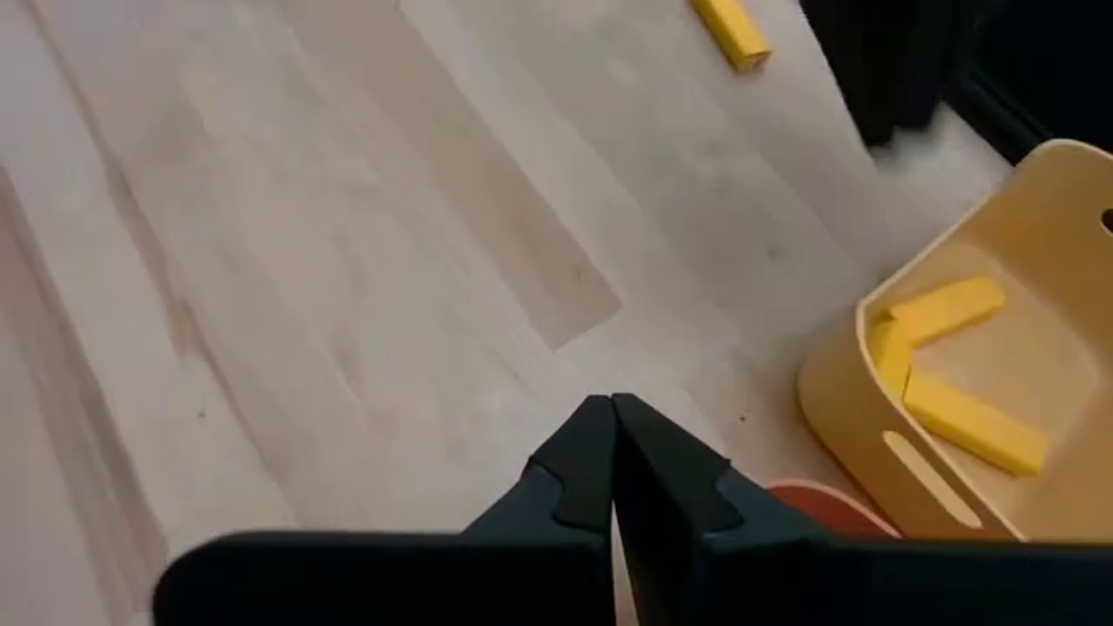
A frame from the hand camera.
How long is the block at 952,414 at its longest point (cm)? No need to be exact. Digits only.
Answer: 7
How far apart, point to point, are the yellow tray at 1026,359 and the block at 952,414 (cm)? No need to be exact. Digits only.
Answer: 8
